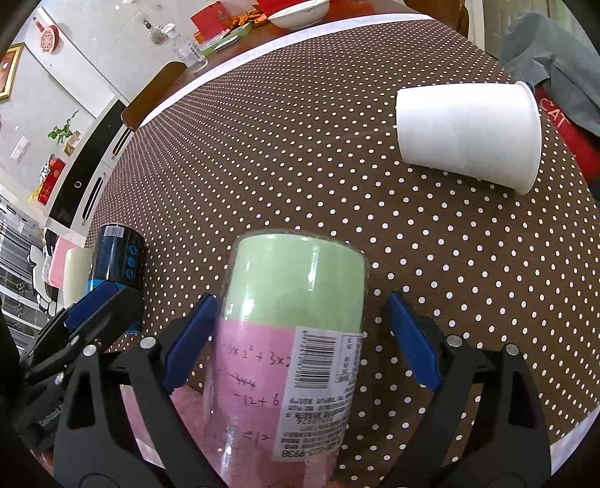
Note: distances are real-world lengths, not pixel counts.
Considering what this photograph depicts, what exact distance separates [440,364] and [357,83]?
26.2 cm

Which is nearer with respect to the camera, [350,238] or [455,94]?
[455,94]

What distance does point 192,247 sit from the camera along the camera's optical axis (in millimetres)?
200

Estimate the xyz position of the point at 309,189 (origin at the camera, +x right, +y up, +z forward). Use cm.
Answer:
(0.6, 3.3, 17.5)

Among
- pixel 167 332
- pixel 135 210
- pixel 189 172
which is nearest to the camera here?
pixel 167 332

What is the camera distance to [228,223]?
193 millimetres

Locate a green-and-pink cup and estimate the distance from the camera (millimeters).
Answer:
(296, 334), 73 millimeters

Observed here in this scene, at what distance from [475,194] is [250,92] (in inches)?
12.48

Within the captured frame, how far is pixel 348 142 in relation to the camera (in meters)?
0.181

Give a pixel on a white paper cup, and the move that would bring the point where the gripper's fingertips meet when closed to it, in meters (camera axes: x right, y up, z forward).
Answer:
[469,135], offset (0.089, 0.088, -0.037)

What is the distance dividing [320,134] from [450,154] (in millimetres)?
122

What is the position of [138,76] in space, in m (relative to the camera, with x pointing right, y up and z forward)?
(-0.979, 0.936, 0.886)

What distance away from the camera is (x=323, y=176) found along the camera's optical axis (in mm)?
176

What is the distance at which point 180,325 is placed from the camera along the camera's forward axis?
80 mm

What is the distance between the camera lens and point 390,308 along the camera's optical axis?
107 millimetres

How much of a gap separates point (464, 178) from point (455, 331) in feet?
0.336

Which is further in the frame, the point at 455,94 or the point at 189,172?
the point at 189,172

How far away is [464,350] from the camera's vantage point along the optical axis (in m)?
0.062

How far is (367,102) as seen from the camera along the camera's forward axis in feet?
0.636
